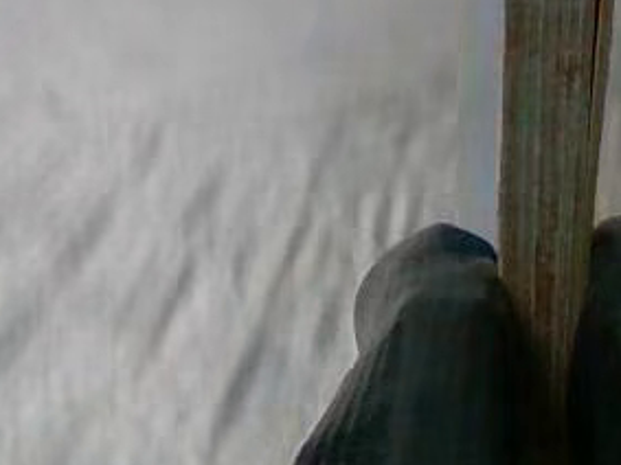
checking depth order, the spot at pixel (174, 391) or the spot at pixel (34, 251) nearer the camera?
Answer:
The spot at pixel (174, 391)
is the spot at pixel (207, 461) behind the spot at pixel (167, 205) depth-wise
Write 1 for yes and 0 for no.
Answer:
0
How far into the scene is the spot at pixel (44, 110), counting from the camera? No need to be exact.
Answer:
Approximately 83 cm
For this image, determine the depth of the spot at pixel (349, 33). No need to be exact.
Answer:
Approximately 94 cm
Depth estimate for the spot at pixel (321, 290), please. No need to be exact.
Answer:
Approximately 62 cm
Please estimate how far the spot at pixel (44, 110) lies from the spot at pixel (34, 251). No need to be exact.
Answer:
Approximately 20 cm
